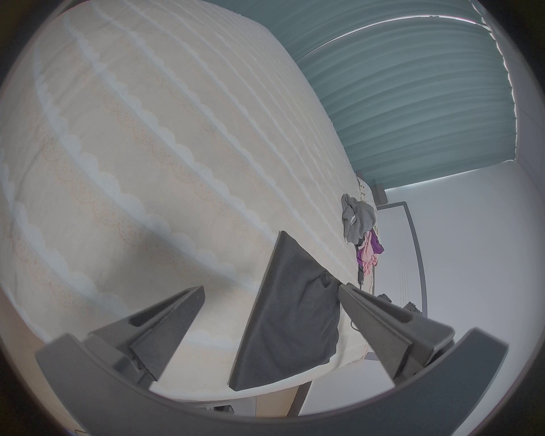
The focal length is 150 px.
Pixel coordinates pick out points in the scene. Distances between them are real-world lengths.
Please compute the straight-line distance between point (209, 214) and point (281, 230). 0.124 m
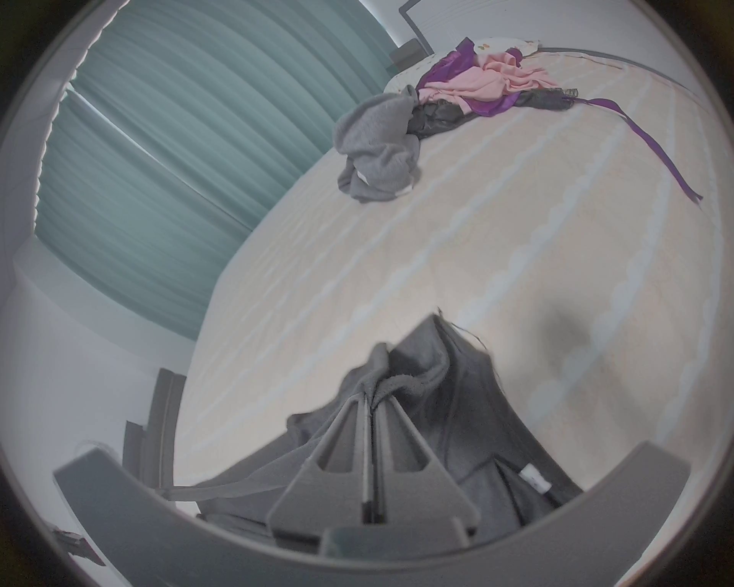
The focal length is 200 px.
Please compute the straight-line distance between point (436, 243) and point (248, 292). 0.513 m
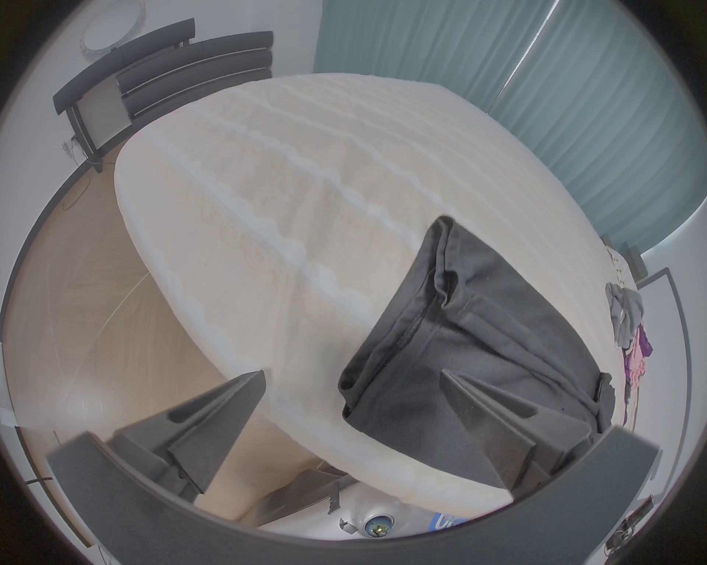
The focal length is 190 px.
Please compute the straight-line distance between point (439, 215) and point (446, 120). 0.382 m
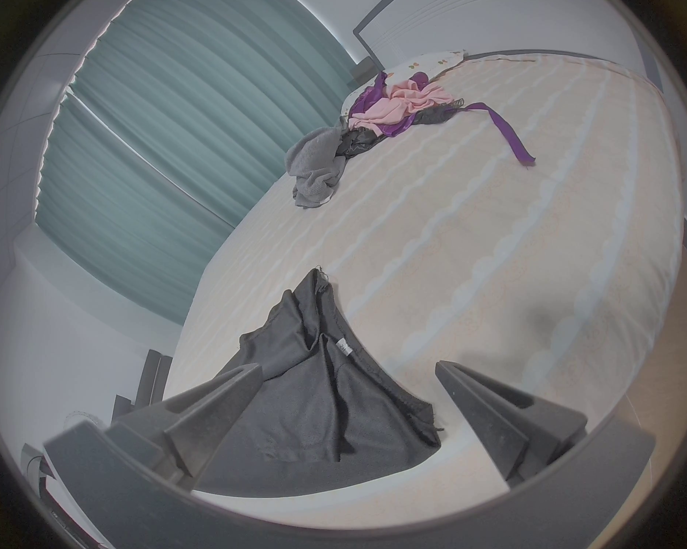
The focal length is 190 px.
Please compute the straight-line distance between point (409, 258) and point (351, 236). 0.106 m
